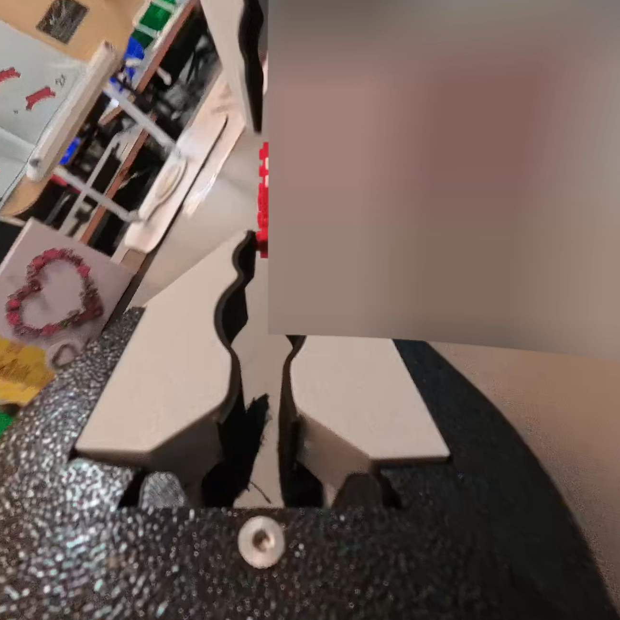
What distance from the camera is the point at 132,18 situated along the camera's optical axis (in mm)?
1547

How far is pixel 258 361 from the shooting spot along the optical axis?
264mm

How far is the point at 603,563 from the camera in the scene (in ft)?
0.435

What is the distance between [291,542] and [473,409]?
4.3 cm

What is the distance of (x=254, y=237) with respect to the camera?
0.133m

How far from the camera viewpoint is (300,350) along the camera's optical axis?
0.283 feet

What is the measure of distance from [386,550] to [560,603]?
2.2 centimetres

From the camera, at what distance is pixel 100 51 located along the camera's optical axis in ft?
1.404

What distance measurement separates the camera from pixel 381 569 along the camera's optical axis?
5.2 cm

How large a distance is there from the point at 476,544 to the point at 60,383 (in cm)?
7.4

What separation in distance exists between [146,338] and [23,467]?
3.2 centimetres

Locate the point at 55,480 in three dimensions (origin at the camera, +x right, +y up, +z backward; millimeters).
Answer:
(-40, -26, -58)

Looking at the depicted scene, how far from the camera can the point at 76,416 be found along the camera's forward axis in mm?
66

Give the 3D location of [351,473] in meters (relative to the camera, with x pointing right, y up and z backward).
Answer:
(0.006, -0.027, -0.069)

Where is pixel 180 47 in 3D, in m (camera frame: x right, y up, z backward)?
(-0.612, 1.233, -1.624)

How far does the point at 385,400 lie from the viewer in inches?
3.06
